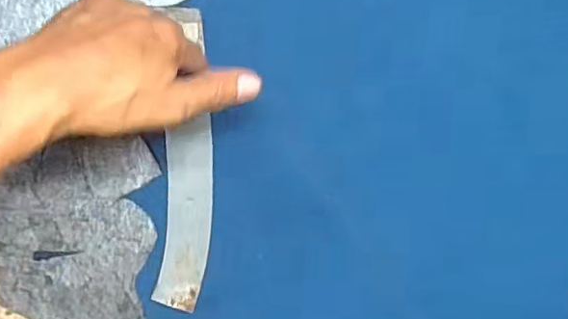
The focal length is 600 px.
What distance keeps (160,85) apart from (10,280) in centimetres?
20.6

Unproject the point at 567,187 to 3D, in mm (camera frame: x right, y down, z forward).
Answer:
(200, 21, 469)

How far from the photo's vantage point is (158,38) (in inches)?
12.21

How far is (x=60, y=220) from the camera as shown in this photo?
40.5 centimetres

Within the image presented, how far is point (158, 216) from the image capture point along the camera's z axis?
0.416 meters

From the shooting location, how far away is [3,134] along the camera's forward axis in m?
0.246

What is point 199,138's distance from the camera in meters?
0.418

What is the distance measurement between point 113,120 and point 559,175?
13.26 inches

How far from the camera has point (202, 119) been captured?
0.417m

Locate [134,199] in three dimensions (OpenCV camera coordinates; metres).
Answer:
(-0.108, 0.029, 0.414)

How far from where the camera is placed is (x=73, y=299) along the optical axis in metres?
0.406

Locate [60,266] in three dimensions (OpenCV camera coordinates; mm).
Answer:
(-160, 76, 404)

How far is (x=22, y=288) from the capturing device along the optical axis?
1.316 feet

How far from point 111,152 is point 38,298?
0.384 feet

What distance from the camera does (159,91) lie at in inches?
11.79
